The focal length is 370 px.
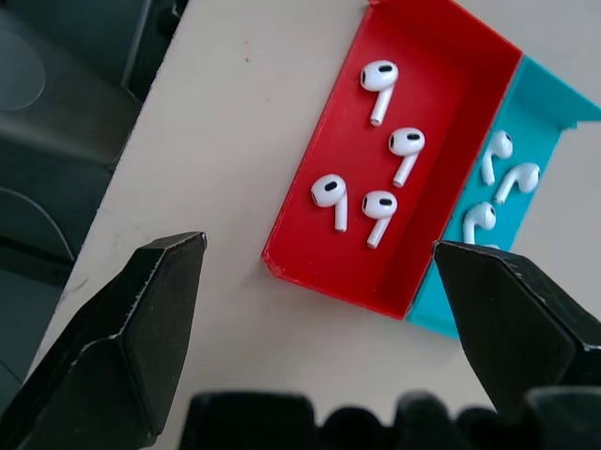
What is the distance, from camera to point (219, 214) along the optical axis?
18.6cm

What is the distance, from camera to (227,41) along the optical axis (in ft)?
0.58

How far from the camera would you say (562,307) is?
0.06 m

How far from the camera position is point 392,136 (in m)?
0.20

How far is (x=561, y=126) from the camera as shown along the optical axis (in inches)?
9.05

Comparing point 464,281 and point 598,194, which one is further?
point 598,194

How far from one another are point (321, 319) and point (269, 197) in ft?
0.24

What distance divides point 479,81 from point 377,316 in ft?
0.47

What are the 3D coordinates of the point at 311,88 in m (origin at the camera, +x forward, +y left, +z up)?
(0.189, -0.008, 0.069)

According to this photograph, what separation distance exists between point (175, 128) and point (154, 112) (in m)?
0.01

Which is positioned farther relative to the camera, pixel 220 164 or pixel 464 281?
pixel 220 164

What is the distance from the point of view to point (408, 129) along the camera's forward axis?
195 millimetres

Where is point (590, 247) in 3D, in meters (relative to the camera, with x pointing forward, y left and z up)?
(0.251, -0.203, -0.017)

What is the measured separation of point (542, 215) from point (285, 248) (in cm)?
17.1

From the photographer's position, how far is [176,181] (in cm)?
17.9

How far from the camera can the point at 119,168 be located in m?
0.17

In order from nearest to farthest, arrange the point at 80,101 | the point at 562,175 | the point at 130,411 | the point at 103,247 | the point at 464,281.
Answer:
the point at 130,411 → the point at 464,281 → the point at 103,247 → the point at 562,175 → the point at 80,101

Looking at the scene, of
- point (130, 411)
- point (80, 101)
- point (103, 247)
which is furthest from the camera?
point (80, 101)

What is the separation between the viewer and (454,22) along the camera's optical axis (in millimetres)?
176

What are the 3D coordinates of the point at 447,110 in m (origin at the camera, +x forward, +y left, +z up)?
(0.208, -0.086, 0.064)

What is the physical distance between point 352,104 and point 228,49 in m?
0.07

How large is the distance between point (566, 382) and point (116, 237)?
176 millimetres

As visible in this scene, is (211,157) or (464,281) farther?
(211,157)
